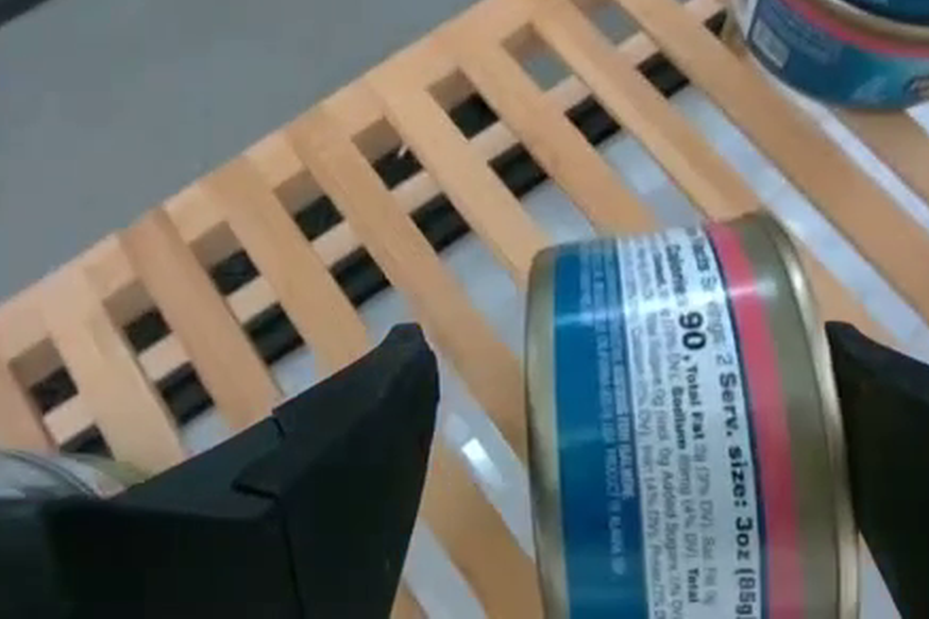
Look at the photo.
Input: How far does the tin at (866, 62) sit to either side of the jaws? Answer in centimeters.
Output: Something like 6.8 cm right.
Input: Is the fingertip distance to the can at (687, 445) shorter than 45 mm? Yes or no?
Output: Yes.
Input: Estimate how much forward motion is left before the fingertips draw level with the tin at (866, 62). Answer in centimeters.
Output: Something like 8.5 cm.
